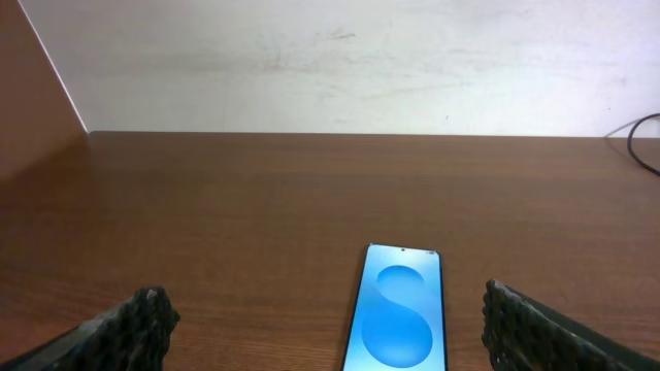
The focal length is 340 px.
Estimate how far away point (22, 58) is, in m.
0.55
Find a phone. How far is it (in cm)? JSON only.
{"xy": [397, 341], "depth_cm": 25.4}
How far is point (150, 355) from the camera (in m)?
0.09
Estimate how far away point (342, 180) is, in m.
0.47
